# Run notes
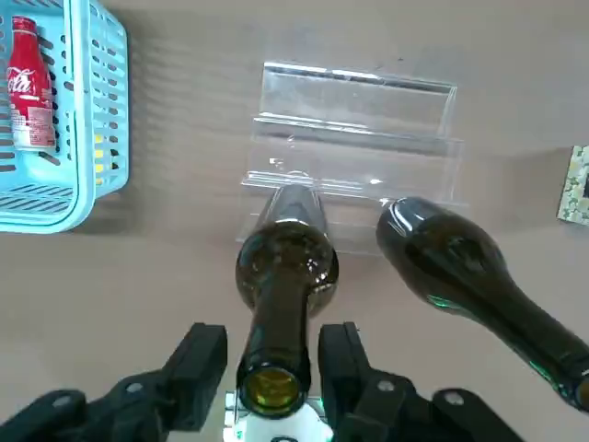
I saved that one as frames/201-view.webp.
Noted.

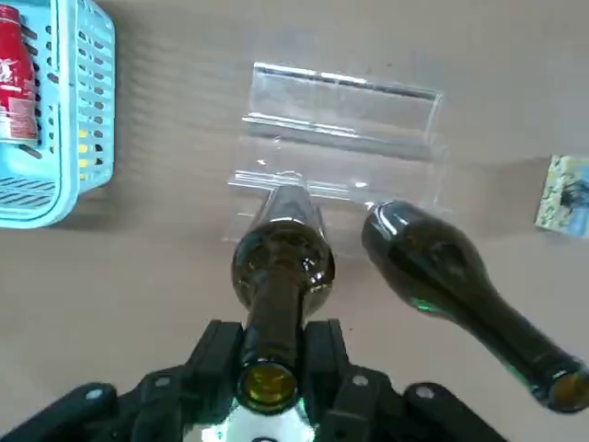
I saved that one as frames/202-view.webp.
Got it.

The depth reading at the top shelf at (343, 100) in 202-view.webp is 55.7 centimetres.
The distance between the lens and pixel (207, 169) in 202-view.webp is 57.3 centimetres.
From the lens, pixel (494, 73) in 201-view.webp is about 54.5 centimetres away.
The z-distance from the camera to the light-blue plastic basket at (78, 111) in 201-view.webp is 38.7 centimetres.
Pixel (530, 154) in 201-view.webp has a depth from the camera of 57.1 centimetres.
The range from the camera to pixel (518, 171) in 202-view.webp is 59.2 centimetres.
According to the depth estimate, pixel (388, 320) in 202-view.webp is 64.4 centimetres from the camera.
